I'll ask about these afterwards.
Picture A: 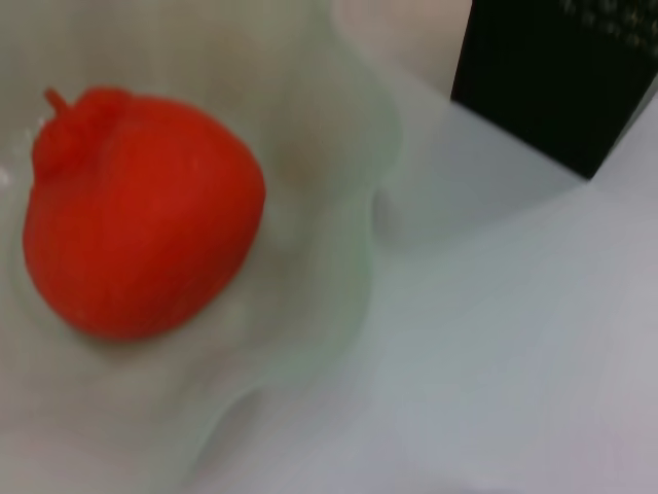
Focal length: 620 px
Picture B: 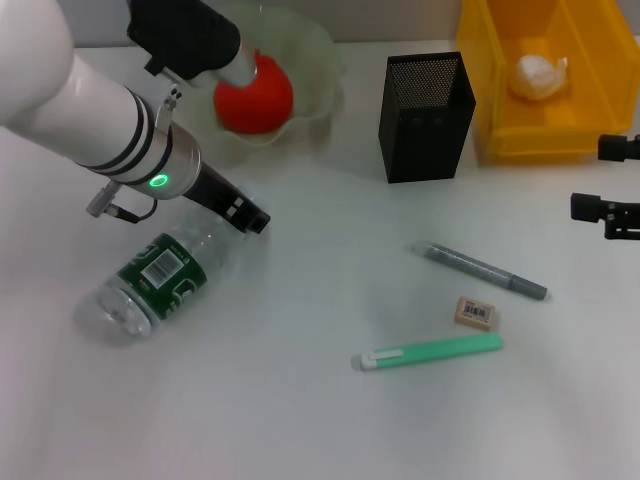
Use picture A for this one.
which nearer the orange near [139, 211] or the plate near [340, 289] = orange
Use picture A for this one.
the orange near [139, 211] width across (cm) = 7.7
